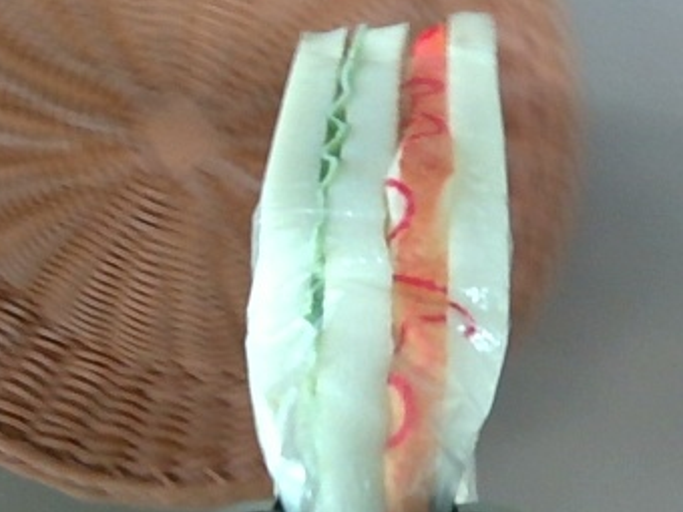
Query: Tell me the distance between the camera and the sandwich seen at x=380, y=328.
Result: 13.5 cm
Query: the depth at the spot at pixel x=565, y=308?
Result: 33.1 cm
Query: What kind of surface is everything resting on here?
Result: It looks like a plain, smooth grey surface.
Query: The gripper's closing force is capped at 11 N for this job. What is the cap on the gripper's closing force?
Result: 11 N
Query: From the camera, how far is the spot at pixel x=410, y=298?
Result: 13.8 cm
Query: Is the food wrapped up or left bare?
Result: It is wrapped in clear plastic.
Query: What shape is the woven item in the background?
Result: It is rounded, with a curved outer edge.
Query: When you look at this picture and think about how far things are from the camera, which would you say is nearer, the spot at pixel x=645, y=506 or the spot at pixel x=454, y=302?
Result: The spot at pixel x=454, y=302
